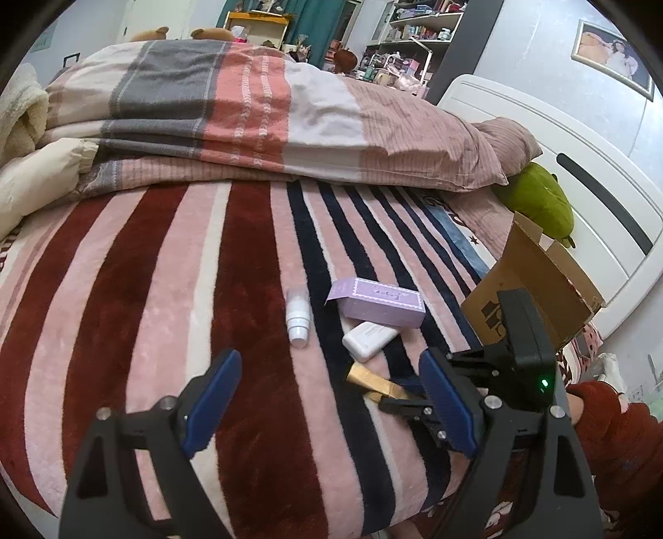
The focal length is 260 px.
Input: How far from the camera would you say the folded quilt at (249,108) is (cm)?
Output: approx. 36.6 centimeters
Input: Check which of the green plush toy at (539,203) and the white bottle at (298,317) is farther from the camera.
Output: the green plush toy
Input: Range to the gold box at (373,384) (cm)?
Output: approx. 22.2 centimeters
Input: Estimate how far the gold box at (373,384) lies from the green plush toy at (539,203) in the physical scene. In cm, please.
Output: approx. 80.1 centimeters
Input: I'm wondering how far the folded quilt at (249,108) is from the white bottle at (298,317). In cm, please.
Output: approx. 38.7 centimeters
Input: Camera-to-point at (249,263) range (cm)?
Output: approx. 29.2 centimeters
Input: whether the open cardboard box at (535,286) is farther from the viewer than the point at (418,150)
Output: no
